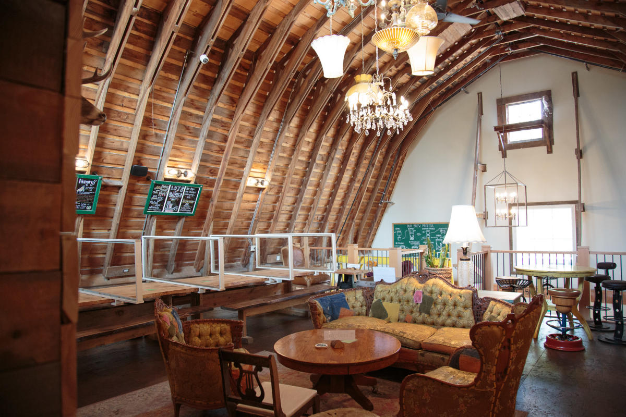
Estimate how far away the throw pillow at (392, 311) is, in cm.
453.5
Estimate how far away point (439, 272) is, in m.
5.32
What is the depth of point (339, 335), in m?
3.48
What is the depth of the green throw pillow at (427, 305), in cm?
437.1
